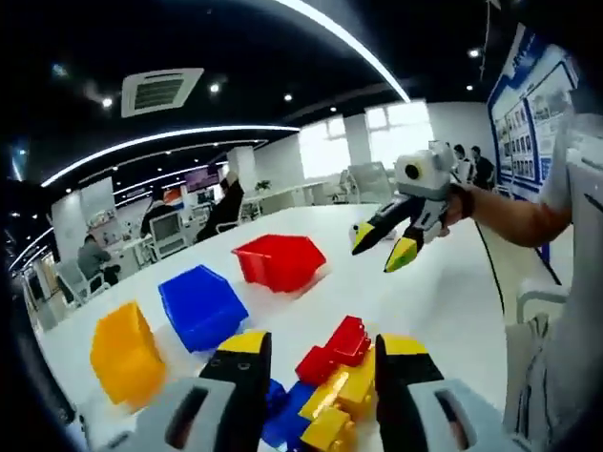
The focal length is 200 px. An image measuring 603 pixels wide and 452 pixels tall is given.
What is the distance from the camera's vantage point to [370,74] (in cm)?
248.3

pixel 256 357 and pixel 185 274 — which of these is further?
pixel 185 274

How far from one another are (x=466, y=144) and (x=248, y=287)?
419.8cm

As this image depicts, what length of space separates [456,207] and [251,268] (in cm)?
40.9

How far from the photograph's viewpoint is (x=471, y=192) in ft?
0.809

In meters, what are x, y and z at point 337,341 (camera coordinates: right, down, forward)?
(0.032, 0.107, 0.165)

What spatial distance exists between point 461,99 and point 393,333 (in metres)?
4.415

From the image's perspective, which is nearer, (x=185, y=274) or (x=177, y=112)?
(x=185, y=274)

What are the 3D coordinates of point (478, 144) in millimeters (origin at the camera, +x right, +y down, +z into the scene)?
(3199, -1615, 2442)

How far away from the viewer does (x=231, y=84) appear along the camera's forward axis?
7.344ft

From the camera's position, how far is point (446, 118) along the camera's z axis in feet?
9.010

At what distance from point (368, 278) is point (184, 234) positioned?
8.283 ft

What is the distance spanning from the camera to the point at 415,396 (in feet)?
0.133

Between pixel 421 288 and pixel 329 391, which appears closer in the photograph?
pixel 329 391

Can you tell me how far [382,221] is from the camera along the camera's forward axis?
0.881 feet

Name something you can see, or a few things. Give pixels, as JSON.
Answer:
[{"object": "dark ceiling", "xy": [188, 140]}]

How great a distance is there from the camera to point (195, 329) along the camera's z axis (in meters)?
0.238

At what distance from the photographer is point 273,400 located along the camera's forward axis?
0.112 metres
